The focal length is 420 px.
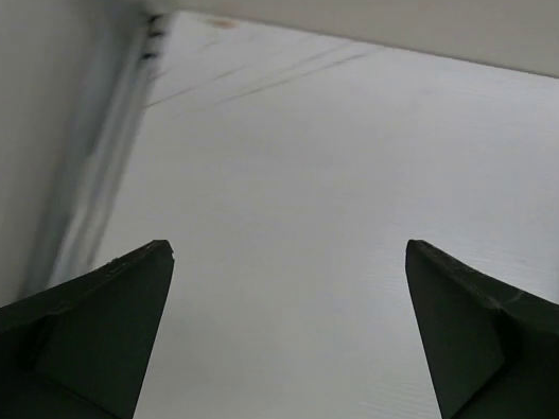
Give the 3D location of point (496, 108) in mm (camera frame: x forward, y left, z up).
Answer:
(439, -239, 111)

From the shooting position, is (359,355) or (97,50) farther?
(97,50)

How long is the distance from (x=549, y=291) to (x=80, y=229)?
47.8 centimetres

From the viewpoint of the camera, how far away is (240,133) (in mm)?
450

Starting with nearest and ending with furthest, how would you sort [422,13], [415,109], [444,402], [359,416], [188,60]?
[444,402] < [359,416] < [422,13] < [415,109] < [188,60]

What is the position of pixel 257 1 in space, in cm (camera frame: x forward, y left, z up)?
(44.9, 2.4, 22.7)

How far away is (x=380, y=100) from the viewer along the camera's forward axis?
0.449 metres

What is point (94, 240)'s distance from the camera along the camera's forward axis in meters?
0.433

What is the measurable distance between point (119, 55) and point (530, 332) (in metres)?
0.530

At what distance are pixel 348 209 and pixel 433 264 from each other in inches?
12.23

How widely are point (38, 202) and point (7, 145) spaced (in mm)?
74

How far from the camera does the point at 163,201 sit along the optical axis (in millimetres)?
438

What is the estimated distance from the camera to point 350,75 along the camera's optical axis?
45.8 centimetres

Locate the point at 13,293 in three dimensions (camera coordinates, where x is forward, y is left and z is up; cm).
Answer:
(44.4, 27.6, -8.7)

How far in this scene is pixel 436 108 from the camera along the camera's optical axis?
443 millimetres

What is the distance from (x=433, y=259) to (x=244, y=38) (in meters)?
0.425

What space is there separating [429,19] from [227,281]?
335 millimetres

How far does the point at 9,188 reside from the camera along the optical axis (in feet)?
1.363

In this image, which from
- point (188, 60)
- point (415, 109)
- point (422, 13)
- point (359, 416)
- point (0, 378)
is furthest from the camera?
point (188, 60)

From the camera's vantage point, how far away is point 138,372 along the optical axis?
12.1cm

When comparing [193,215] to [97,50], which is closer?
[193,215]

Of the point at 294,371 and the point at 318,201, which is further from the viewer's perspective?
the point at 318,201

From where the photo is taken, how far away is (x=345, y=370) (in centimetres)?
39.0
